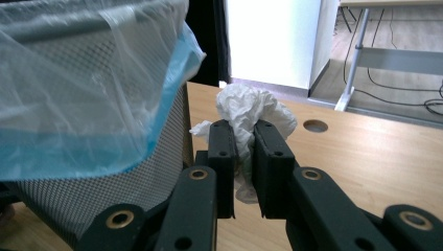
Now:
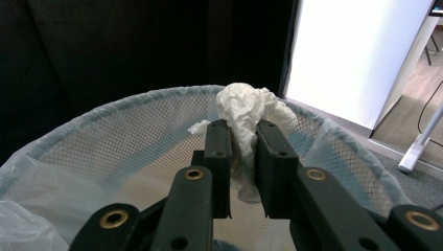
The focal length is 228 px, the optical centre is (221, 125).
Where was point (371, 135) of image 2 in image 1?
[309, 94]
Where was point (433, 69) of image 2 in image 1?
[353, 35]
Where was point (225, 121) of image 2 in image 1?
on the gripper
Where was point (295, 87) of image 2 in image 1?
[236, 65]
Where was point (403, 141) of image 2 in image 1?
[336, 95]
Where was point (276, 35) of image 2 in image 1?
[205, 16]
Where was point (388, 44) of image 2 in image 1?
[302, 10]
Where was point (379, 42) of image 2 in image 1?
[295, 10]
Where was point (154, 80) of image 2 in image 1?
hidden
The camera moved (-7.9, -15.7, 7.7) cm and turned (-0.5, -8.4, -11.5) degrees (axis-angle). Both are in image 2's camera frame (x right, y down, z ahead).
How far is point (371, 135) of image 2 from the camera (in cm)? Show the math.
Match in image 1: (309, 94)
Lens distortion: small
Corrected for the turn = (309, 94) rotated by (0.5, 8.4, 11.5) degrees = (355, 113)
Disparity in y = 113 - 135 = -22 px
Pixels from centre = 113 - 125 = -12 px
Depth = (focal length · move down - pixels from centre · move ahead) / disparity = (228 · (-15.7) - (-12) · 7.7) / (-22) = (-3579.6 - (-92.4)) / (-22) = -3487.2 / (-22) = 158.5 cm
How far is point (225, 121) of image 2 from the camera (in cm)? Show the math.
Match in image 1: it moves with the camera, so can't triangulate
Depth ≈ 11.1 cm
